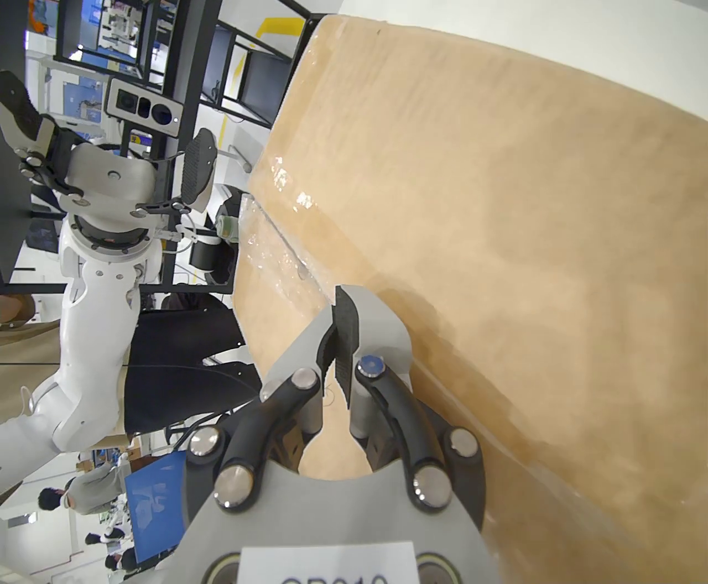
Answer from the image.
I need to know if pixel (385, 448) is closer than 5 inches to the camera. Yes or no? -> Yes
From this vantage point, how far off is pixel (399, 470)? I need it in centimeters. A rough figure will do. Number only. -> 6
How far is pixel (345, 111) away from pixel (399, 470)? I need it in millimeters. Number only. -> 176
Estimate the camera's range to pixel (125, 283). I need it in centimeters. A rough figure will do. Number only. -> 31
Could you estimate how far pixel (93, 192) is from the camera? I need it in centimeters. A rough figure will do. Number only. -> 19
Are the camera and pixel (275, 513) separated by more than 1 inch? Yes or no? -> Yes
